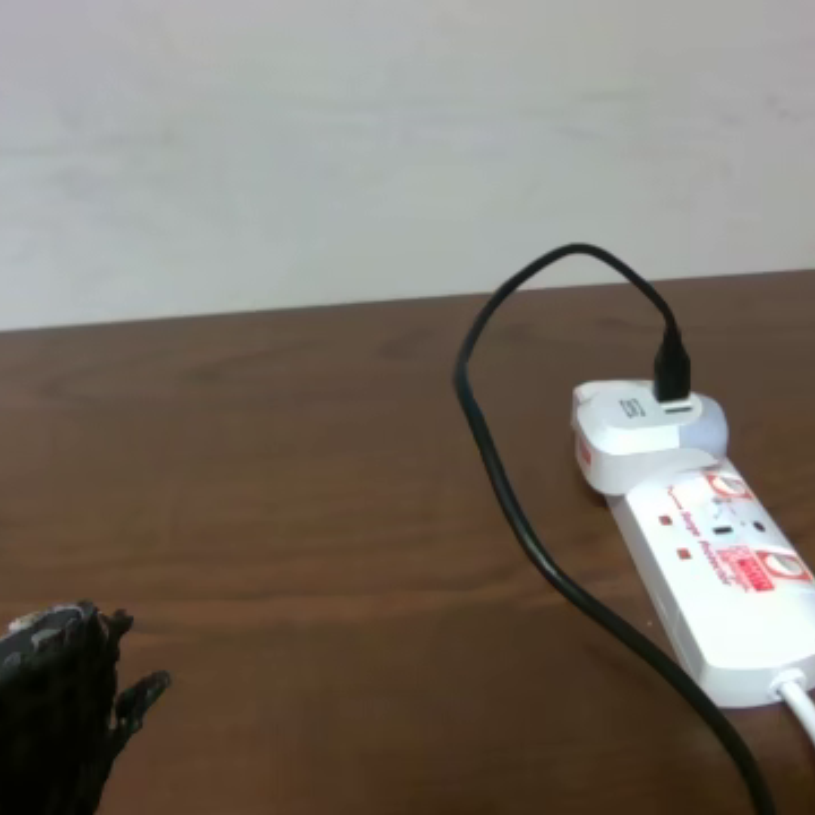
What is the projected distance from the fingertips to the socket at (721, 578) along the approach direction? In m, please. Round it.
Approximately 0.16 m

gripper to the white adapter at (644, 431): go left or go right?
Right

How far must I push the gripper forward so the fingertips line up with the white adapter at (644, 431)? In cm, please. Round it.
Approximately 23 cm

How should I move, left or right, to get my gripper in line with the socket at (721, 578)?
Right

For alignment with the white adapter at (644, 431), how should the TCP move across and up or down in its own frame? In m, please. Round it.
Right by 0.08 m; down by 0.08 m

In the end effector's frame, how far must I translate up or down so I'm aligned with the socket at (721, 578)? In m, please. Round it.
Down by 0.11 m

